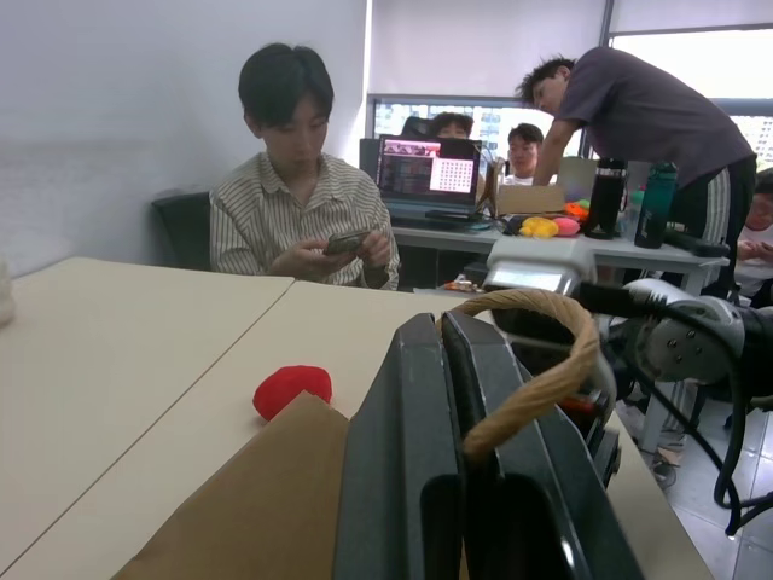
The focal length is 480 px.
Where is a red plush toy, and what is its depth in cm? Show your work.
Location: (274, 393)
Opposite edges: (252, 400), (330, 378)
Size in pixels = sqrt((330 - 252)^2 + (400 - 378)^2) = 81 px
Physical size ≈ 7.2 cm
Distance from the camera = focal length * physical size / size in pixels = 480 * 7.2 / 81 = 42.7 cm
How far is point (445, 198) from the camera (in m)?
1.47
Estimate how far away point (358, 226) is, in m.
1.10
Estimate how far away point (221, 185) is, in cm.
102.0
